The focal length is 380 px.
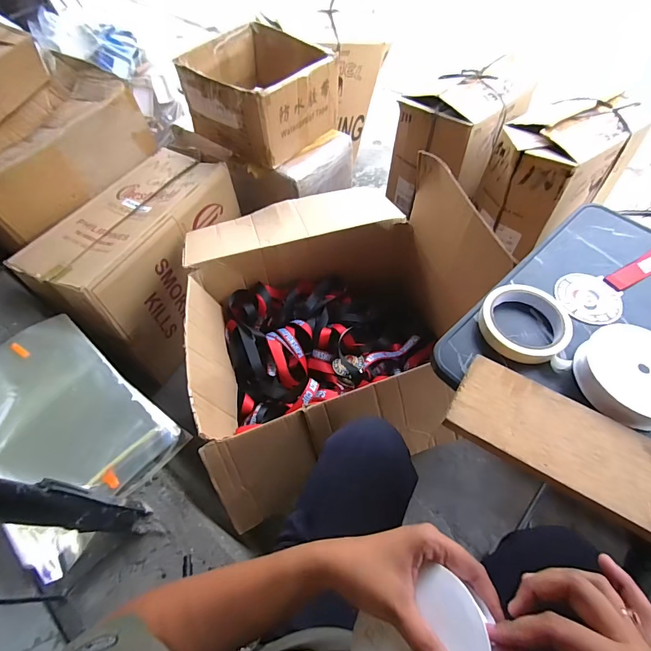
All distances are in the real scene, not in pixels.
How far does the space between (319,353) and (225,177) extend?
2.038 ft

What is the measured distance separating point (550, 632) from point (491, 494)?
0.801 metres

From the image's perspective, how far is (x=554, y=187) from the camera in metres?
0.909

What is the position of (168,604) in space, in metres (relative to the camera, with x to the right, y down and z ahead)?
(-0.131, 0.233, 0.318)

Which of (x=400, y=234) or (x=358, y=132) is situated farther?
(x=358, y=132)

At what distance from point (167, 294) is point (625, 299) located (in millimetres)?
1024

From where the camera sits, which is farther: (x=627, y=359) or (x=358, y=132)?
(x=358, y=132)

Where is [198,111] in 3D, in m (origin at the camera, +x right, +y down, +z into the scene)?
(-0.373, -0.629, 1.140)

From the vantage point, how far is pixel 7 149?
103.7 cm

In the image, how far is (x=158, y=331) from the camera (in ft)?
3.617

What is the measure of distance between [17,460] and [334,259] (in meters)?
0.784

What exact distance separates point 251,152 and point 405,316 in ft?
2.155

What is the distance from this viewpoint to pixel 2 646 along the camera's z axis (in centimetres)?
57.9

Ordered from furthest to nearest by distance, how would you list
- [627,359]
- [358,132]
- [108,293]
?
[358,132] > [108,293] > [627,359]

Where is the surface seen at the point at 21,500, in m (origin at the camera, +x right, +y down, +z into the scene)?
(-0.336, 0.194, 0.431)

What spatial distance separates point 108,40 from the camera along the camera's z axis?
3.916ft

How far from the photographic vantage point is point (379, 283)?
3.467ft

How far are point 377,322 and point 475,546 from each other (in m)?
0.620

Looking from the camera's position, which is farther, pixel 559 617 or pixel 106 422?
pixel 106 422

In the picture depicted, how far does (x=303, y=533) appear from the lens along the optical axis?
505 millimetres

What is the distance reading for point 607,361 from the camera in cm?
37.4

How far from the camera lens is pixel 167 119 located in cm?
142.4

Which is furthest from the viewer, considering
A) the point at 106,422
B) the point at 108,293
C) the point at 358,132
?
the point at 358,132
